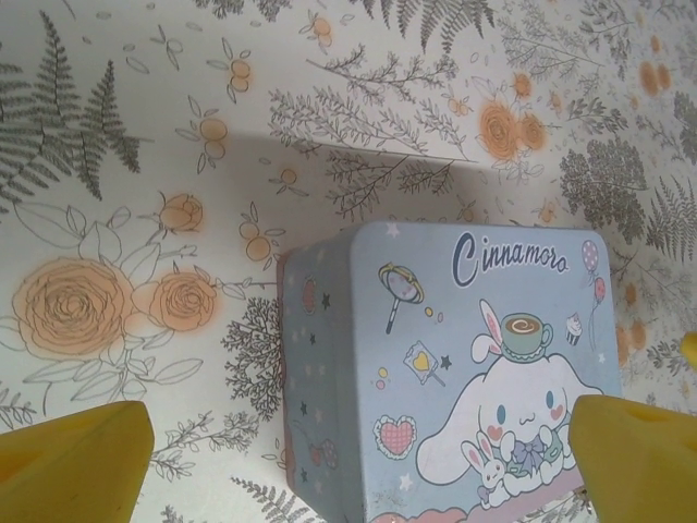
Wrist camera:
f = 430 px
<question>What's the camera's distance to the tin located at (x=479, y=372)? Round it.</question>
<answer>around 18 centimetres</answer>
